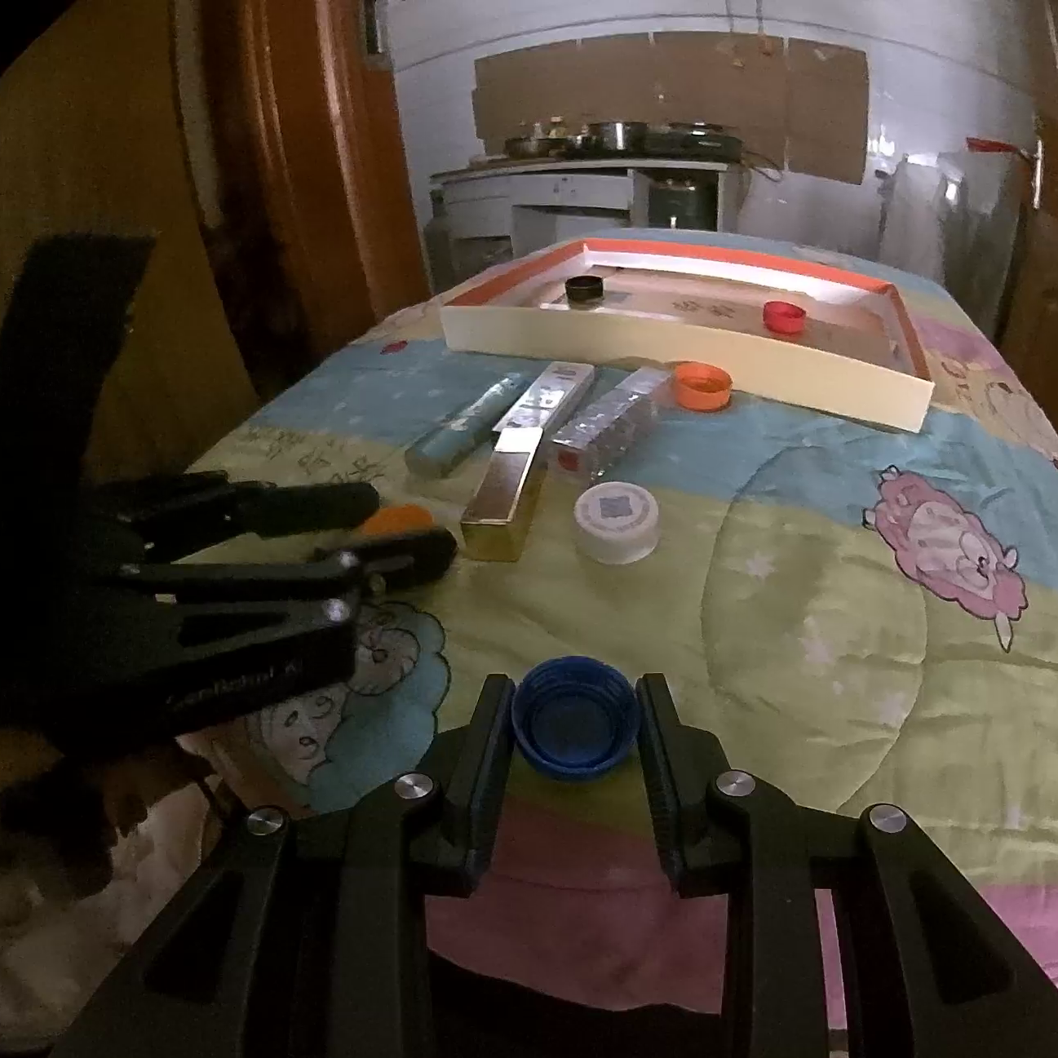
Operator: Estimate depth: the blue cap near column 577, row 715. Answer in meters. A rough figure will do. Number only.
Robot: 0.12
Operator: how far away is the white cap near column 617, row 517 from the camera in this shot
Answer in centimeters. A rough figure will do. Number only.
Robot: 17
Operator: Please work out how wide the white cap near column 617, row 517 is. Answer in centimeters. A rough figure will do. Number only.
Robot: 3
